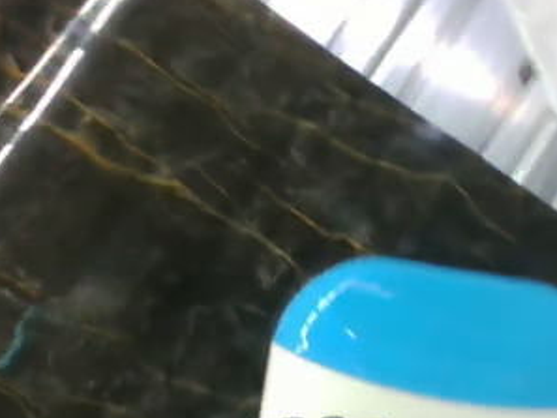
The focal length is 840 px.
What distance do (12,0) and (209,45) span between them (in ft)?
0.280

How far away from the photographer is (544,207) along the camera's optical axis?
37.5 centimetres

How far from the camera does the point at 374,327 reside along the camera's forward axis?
348 millimetres

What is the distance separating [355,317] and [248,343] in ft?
0.166

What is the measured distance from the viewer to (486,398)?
13.39 inches

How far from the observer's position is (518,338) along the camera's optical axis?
13.69 inches

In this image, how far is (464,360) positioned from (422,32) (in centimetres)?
14.6

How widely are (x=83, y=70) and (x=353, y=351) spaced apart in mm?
166

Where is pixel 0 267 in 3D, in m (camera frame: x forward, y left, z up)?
(0.365, 0.116, -0.024)

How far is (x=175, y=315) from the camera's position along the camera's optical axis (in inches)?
14.47

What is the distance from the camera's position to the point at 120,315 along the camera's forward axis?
0.366 m

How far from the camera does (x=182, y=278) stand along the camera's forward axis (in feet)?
1.208

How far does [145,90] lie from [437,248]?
5.72 inches

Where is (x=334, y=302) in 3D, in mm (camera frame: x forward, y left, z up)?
(352, -23, -39)

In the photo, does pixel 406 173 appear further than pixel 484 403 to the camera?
Yes

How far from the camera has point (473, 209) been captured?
374 mm

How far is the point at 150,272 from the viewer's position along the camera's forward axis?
368 millimetres

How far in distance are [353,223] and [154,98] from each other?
10.2 centimetres

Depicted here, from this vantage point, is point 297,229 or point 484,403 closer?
point 484,403

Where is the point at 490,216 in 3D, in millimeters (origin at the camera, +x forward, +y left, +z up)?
(374, -95, -3)
